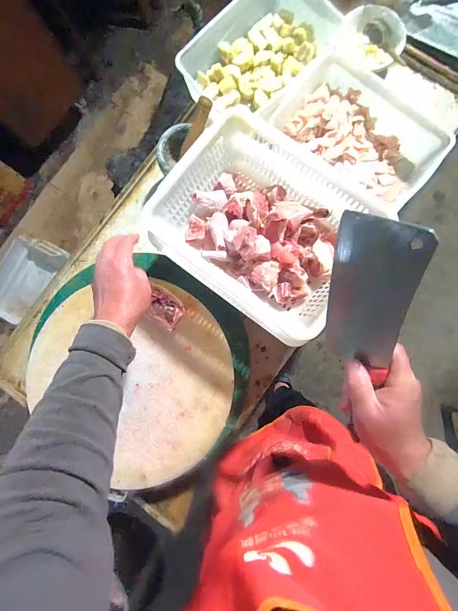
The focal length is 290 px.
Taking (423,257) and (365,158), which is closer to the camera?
(423,257)

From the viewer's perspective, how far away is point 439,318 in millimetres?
1589

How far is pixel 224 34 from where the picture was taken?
27.68 inches

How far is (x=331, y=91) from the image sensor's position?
0.682 m

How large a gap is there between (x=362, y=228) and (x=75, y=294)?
21.93 inches

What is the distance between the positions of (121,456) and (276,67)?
37.14 inches

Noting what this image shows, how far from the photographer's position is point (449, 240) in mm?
1468

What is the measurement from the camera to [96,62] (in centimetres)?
163.4

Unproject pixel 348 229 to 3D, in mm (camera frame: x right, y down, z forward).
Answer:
(124, -79, 305)

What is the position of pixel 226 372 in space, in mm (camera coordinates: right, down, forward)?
(-4, 132, 584)

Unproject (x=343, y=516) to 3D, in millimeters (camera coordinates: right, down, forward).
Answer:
(115, 211, 295)

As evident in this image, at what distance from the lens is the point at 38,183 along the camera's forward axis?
1.661 metres

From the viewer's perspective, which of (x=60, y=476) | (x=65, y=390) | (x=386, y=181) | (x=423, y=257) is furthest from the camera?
(x=386, y=181)

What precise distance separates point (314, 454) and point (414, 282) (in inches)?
17.10

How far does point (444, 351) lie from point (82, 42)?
8.293 feet

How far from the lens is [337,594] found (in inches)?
8.46

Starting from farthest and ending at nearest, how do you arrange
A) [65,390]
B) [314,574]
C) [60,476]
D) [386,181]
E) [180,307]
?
[386,181], [180,307], [65,390], [60,476], [314,574]

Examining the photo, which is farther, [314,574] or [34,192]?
[34,192]

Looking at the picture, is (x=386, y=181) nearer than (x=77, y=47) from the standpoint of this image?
Yes

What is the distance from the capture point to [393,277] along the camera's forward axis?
0.288 m

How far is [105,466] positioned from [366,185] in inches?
29.05

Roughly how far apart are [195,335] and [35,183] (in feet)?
5.395

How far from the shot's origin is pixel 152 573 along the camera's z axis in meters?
0.602
